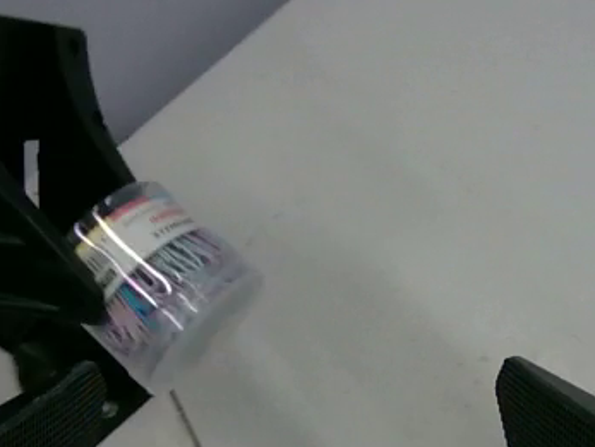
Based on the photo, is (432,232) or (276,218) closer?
(432,232)

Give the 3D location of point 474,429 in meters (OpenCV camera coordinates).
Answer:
(0.103, 0.120, 0.383)

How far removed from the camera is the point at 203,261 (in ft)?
0.722

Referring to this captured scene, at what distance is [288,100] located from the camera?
65.2 cm

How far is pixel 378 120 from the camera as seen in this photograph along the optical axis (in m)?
0.577

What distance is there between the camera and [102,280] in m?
0.212

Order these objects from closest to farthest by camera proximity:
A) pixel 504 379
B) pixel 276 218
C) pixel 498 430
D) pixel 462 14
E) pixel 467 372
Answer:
1. pixel 504 379
2. pixel 498 430
3. pixel 467 372
4. pixel 276 218
5. pixel 462 14

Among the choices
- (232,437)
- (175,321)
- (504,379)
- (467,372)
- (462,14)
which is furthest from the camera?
(462,14)

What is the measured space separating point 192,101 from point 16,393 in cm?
34.3

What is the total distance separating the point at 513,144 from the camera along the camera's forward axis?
494 millimetres

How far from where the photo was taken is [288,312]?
0.500 meters

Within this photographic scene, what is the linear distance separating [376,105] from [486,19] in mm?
119

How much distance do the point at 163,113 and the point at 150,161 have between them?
0.070 m

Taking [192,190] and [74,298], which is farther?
[192,190]

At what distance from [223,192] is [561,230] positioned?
30.2 cm

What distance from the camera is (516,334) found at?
40.6cm

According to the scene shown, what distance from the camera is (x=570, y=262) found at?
41.8 cm

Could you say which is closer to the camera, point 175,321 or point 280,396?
point 175,321

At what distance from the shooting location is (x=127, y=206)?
0.738ft

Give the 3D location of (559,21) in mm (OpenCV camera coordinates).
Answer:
(209, -161, 545)

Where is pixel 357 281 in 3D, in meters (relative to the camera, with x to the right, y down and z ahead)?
(0.044, 0.043, 0.488)

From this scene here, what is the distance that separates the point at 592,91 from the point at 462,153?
0.330 feet

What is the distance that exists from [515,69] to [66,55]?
1.228ft
